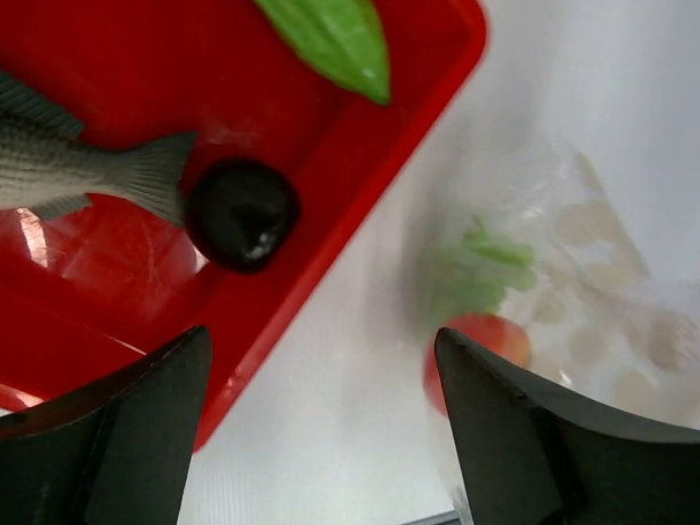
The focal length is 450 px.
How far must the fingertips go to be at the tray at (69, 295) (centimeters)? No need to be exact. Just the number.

19

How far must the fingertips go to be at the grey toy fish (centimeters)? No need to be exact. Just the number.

17

